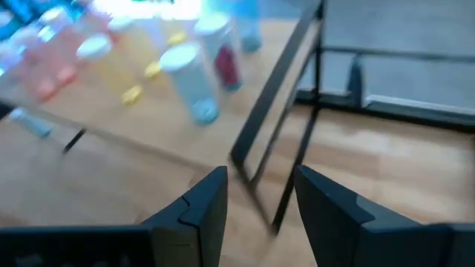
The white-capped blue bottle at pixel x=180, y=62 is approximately 2.5 cm in width.
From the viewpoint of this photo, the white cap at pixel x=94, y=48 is 19.5 cm away.
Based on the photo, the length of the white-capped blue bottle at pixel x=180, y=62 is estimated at 6.4 cm.
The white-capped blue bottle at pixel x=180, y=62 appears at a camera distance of 15.6 cm.
